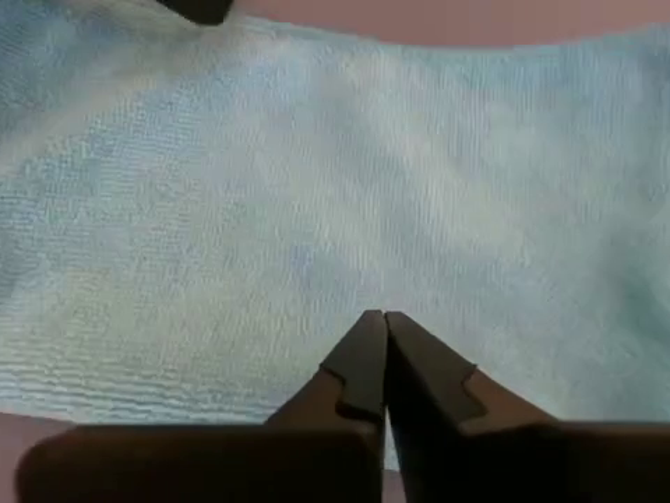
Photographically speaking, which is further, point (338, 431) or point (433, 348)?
point (433, 348)

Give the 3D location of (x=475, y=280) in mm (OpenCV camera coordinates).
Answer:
(53, 11, 170)

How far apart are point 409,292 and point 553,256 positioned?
0.062 metres

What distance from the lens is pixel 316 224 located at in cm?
17.0

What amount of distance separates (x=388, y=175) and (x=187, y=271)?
0.280ft

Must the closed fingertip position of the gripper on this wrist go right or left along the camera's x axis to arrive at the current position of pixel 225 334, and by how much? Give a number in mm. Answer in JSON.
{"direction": "left", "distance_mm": 48}

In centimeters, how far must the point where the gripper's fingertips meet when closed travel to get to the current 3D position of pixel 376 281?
5.6

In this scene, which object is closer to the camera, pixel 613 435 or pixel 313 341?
pixel 613 435

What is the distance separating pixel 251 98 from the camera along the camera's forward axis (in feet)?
0.627

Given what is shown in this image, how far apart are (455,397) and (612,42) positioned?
0.233 m

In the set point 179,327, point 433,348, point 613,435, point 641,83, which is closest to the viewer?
point 613,435

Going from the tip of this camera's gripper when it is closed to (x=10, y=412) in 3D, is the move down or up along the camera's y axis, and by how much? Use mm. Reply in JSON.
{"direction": "down", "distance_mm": 31}

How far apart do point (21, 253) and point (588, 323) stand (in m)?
0.207

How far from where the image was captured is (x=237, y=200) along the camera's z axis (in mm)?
173

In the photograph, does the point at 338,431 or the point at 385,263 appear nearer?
the point at 338,431

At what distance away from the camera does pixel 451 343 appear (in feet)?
0.518

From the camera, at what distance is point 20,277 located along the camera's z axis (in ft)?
0.512

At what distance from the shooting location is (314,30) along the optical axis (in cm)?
20.9

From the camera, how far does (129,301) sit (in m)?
0.156

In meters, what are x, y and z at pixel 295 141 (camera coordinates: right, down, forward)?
(-0.016, -0.045, 0.185)

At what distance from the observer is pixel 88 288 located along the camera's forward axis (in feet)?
0.515

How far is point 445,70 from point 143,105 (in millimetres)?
134

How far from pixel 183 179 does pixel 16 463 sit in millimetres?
108

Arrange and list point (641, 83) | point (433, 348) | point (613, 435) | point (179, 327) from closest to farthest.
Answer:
point (613, 435)
point (433, 348)
point (179, 327)
point (641, 83)

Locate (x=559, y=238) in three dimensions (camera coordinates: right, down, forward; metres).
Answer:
(0.090, -0.005, 0.180)

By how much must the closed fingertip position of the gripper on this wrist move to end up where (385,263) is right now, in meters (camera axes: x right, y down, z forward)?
(0.008, -0.015, 0.058)

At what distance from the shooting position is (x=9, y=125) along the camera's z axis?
176 millimetres
